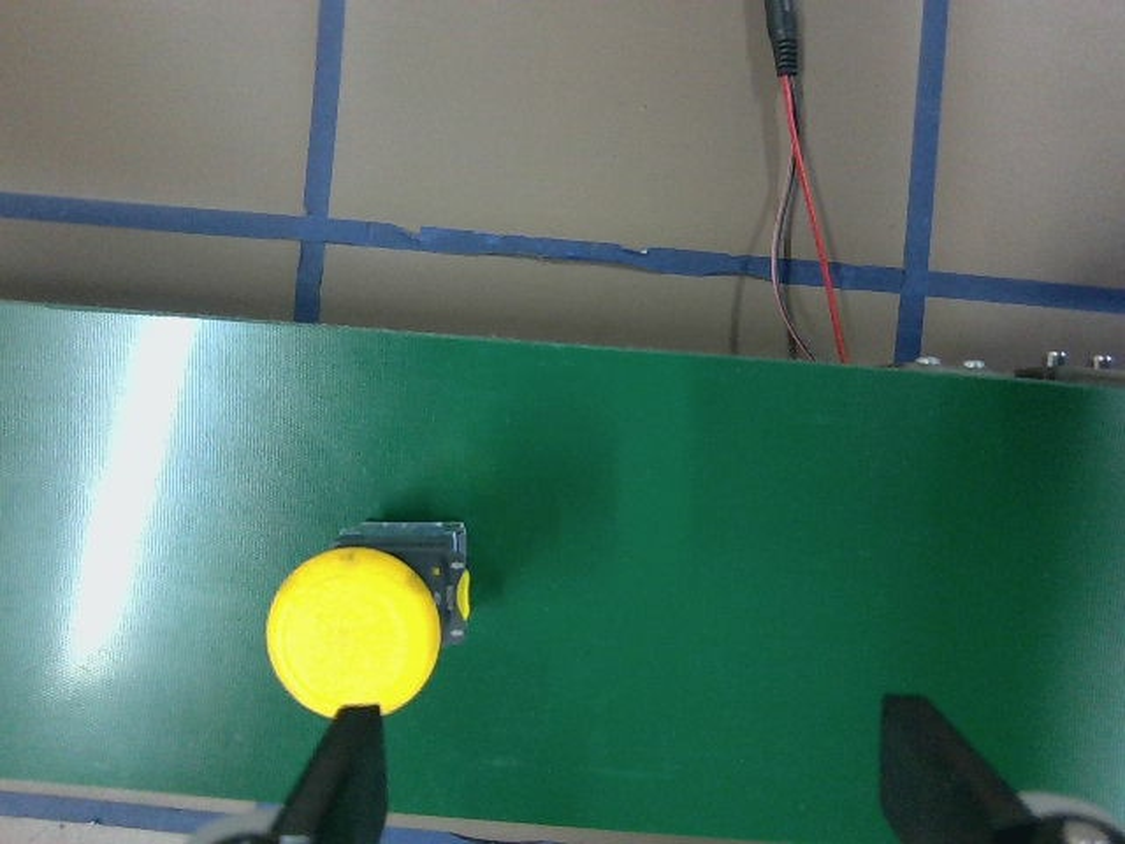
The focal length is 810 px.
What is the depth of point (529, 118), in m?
0.314
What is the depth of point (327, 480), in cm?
24.9
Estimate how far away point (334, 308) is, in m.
0.316
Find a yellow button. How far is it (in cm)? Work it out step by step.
Pixel: (354, 628)
Edges: (268, 633), (440, 633)
Size in pixels = 440 - 268 = 172 px
Real size: about 4.0 cm
Distance from the camera = focal length * real size / size in pixels = 810 * 4.0 / 172 = 18.8 cm
